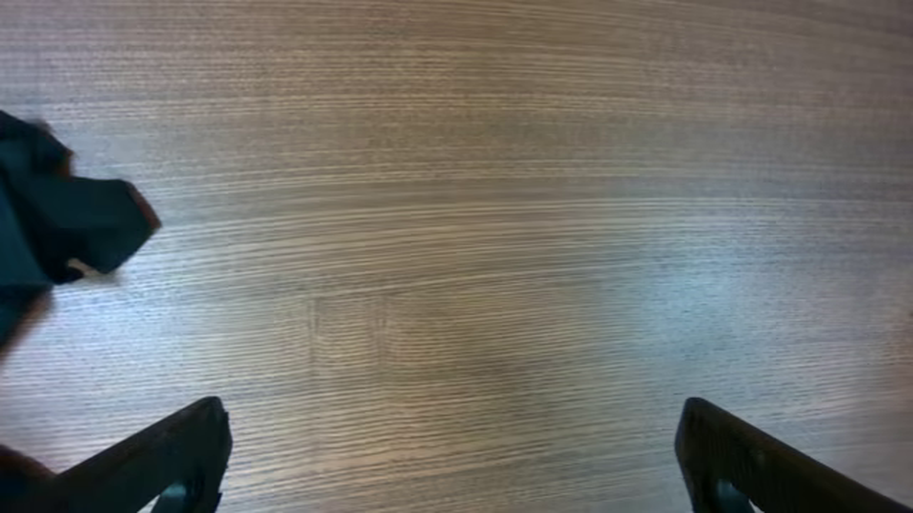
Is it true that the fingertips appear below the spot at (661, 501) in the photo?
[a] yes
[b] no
[b]

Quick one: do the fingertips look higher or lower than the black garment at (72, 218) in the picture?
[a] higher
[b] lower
[b]

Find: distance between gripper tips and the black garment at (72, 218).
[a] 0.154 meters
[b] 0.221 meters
[b]

